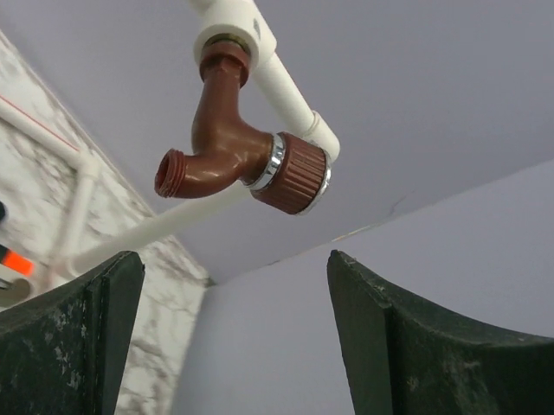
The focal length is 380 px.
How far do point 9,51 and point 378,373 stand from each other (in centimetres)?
67.2

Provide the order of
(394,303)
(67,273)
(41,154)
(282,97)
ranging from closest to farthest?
(394,303), (282,97), (67,273), (41,154)

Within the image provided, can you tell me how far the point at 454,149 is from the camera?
0.604 metres

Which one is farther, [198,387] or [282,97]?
[198,387]

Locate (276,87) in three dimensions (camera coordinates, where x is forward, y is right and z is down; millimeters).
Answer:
(263, -1, -83)

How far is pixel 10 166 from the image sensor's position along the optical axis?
18.24 inches

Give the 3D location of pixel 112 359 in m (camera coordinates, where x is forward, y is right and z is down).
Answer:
(0.111, -0.050, 0.047)

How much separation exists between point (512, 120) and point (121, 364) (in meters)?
0.624

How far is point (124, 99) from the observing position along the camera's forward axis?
58.3cm

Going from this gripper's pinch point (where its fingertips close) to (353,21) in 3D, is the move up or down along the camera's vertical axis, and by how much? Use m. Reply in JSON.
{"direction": "up", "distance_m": 0.268}

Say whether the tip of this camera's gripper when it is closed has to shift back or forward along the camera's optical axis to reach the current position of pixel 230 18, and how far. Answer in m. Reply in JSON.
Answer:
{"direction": "forward", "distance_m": 0.051}

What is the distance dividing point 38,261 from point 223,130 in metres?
0.411

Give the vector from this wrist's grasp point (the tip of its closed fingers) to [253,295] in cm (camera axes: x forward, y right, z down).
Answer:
(57.7, -3.0, 15.0)

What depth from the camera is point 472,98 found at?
0.557m

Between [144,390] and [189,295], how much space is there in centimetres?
20.6

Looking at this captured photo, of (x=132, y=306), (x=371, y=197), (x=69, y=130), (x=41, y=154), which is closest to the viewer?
(x=132, y=306)

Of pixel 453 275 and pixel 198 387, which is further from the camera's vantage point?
pixel 198 387

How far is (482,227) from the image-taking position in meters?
0.581

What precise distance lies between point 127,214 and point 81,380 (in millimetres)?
583

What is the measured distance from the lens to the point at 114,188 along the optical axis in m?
0.628

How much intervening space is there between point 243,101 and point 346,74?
0.155m

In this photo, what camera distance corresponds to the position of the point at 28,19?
0.522m

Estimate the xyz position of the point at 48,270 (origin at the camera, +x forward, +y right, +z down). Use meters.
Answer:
(0.449, -0.289, 0.079)

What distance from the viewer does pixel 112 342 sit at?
11.1cm

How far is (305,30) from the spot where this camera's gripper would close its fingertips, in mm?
456

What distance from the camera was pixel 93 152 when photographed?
23.97 inches

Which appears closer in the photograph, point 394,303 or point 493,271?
point 394,303
